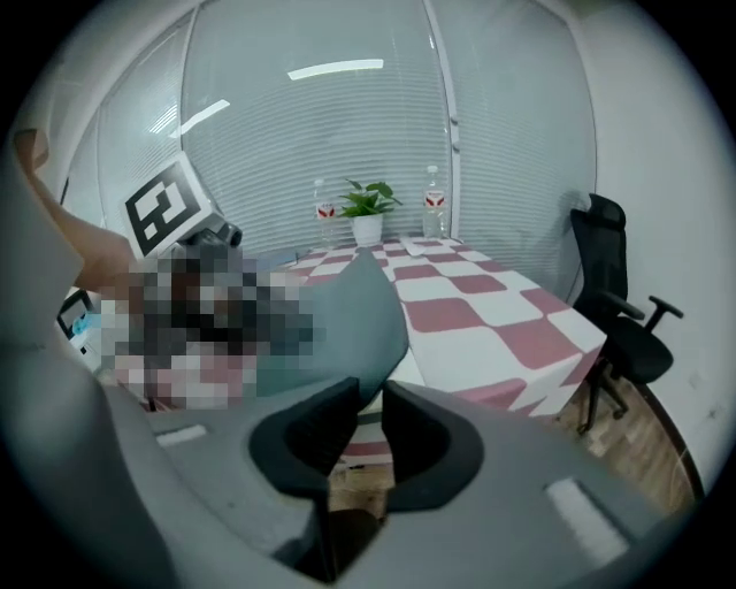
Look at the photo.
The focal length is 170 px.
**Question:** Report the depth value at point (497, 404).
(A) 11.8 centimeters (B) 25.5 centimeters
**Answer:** (A)

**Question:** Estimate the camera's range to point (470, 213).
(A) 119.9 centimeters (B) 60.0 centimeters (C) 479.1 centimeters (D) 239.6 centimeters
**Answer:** (B)

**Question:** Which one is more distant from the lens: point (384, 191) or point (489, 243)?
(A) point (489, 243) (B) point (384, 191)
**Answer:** (A)

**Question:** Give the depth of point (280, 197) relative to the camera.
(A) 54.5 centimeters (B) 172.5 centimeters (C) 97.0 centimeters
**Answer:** (A)

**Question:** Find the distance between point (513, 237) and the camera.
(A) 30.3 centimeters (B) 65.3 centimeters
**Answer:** (B)

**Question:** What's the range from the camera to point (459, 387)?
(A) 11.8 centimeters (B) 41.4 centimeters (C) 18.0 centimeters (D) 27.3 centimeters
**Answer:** (A)

